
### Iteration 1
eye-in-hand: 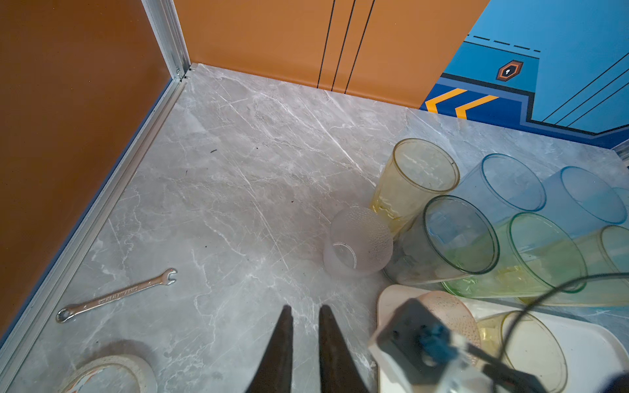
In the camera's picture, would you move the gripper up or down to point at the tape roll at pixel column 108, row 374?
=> Down.
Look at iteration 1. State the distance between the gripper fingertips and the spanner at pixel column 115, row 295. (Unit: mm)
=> 313 millimetres.

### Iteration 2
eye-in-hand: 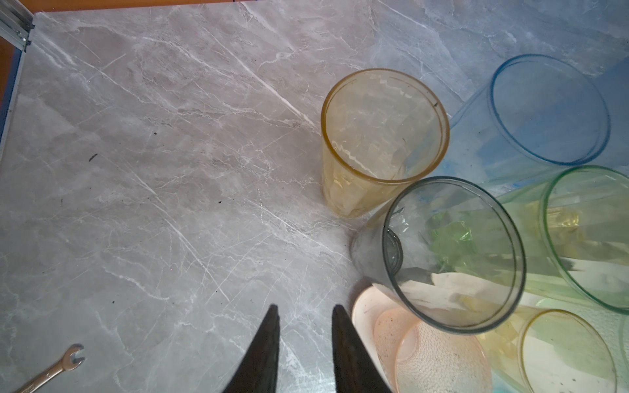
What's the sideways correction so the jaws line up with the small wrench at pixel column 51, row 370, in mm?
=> Left: 257 millimetres.

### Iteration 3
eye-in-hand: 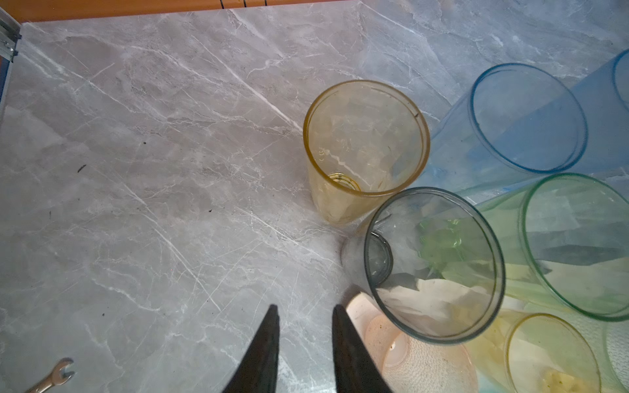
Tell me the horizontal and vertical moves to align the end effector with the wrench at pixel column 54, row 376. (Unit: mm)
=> Left: 255 millimetres; down: 169 millimetres.
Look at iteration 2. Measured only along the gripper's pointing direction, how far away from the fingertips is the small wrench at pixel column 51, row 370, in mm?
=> 66 millimetres.
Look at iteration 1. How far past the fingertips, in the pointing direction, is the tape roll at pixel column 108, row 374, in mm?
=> 69 millimetres.
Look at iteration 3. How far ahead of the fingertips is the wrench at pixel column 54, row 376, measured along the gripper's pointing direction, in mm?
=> 64 millimetres.
